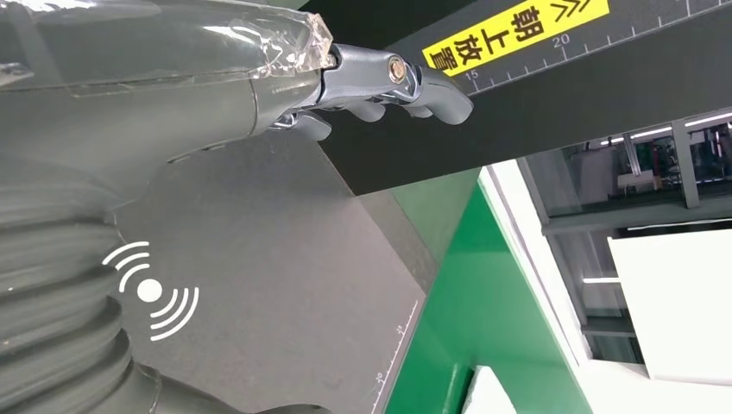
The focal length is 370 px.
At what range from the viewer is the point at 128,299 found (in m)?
0.19

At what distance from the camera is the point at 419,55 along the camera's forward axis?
0.22 m
